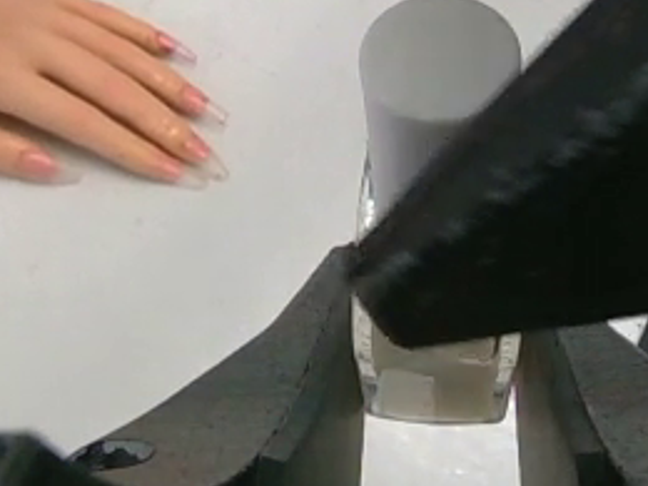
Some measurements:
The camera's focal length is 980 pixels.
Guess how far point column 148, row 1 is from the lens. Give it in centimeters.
46.4 centimeters

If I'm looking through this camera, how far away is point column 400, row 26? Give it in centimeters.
9.3 centimeters

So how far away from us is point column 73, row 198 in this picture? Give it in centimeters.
43.0 centimeters

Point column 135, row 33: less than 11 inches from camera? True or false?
false

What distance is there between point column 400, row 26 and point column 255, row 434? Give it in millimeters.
40 millimeters

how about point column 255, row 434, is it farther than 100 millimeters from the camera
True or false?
false

